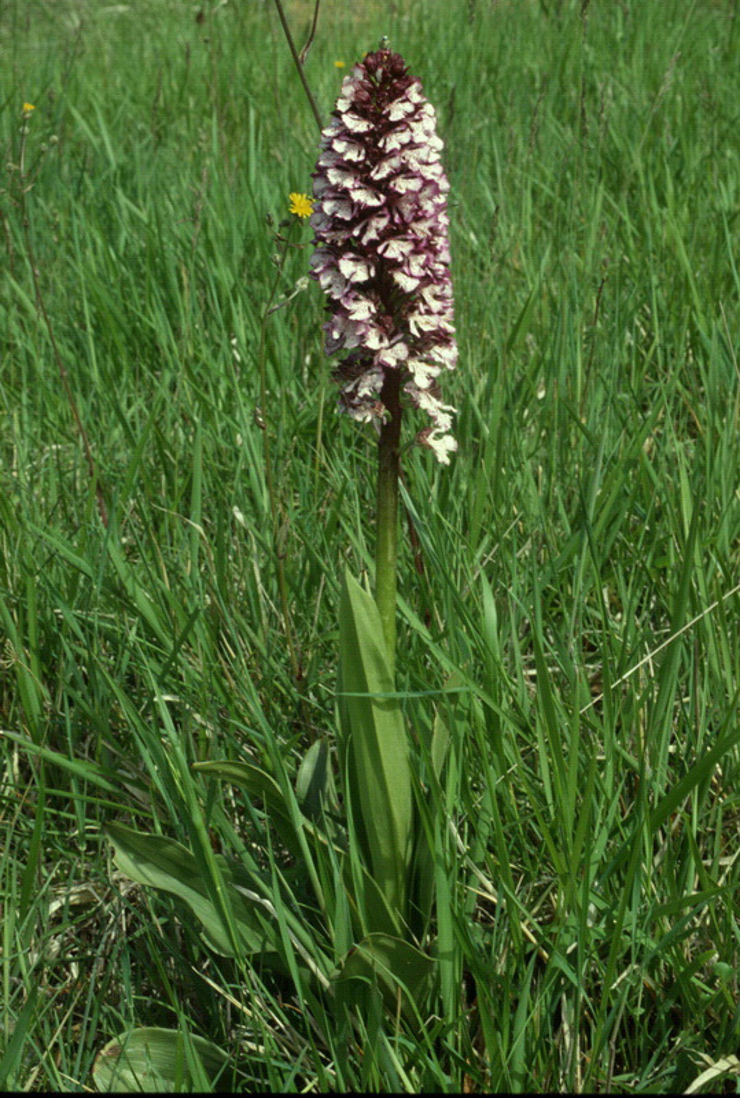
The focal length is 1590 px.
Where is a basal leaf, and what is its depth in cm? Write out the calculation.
Location: (375, 745)
Edge pixels: (348, 573), (402, 916)
Span in pixels = sqrt((402 - 348)^2 + (916 - 573)^2) = 347 px
Actual span ≈ 13.8 cm
Depth = focal length * actual span / span in pixels = 1590 * 13.8 / 347 = 63.2 cm
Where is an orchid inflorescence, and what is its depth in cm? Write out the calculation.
Location: (385, 246)
Edge pixels: (372, 56), (422, 444)
Span in pixels = sqrt((422 - 372)^2 + (444 - 56)^2) = 391 px
Actual span ≈ 15.5 cm
Depth = focal length * actual span / span in pixels = 1590 * 15.5 / 391 = 63.0 cm
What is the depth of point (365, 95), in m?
0.623
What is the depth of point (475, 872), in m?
0.663
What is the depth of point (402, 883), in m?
0.657
